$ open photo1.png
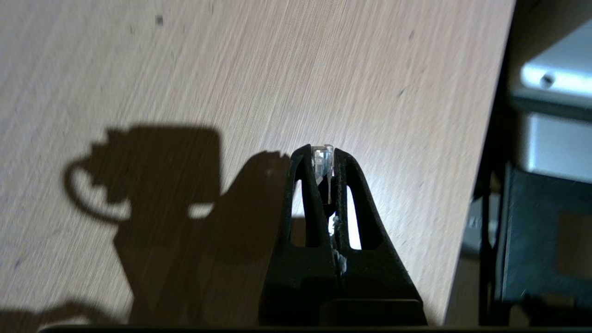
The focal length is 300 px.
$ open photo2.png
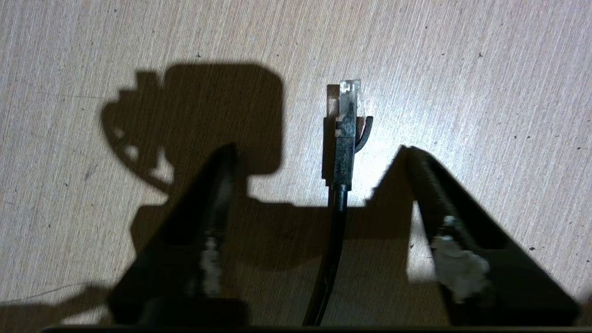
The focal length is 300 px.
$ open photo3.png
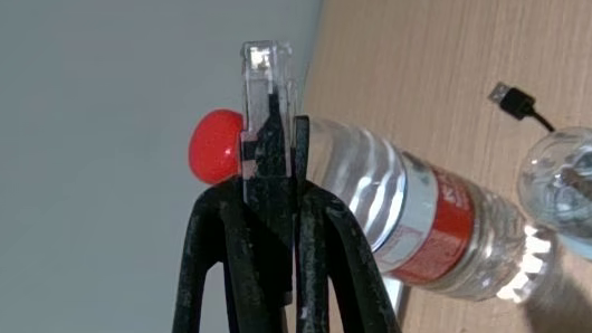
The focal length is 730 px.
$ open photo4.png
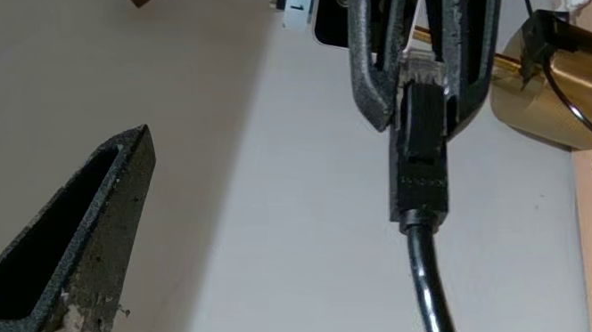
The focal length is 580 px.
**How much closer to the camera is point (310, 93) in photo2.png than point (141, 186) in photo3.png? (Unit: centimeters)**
40.9 centimetres.

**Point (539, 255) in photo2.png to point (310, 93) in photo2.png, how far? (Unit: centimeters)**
Approx. 13.1 centimetres.

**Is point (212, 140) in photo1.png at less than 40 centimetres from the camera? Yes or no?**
Yes.

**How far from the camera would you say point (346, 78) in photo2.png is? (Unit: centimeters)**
Approx. 13.1 centimetres.

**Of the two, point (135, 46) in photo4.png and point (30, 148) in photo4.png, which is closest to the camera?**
Point (30, 148) in photo4.png.

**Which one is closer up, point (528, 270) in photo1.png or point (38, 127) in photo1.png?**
Point (38, 127) in photo1.png.

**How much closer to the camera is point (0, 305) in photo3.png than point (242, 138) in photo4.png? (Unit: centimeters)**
11.3 centimetres.

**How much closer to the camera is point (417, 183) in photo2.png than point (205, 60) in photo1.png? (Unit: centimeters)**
7.2 centimetres.

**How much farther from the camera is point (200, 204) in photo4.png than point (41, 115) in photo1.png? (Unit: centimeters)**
36.4 centimetres.

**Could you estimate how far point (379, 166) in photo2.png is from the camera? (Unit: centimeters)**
Approx. 13.5 centimetres.

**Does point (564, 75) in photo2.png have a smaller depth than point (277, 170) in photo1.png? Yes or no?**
Yes.

